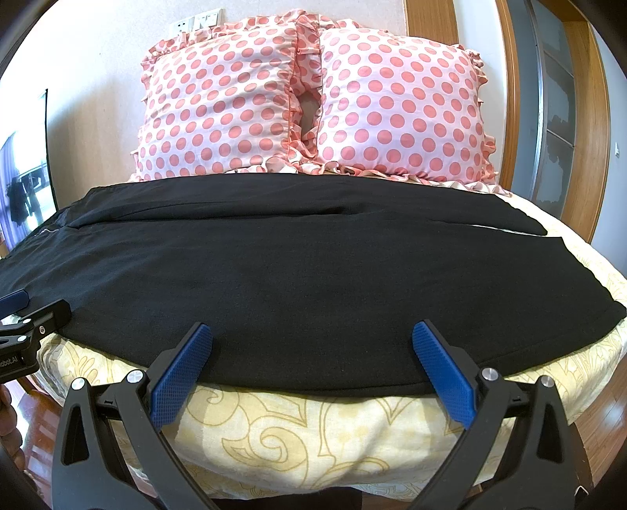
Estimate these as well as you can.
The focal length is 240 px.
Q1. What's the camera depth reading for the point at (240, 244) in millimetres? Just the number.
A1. 195

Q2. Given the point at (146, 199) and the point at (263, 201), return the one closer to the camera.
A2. point at (263, 201)

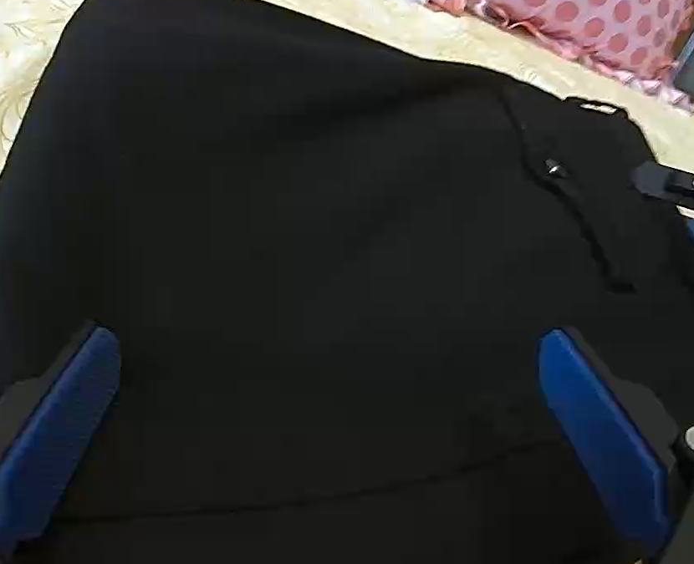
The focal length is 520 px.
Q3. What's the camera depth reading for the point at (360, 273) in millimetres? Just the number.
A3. 160

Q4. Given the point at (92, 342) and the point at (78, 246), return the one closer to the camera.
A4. point at (92, 342)

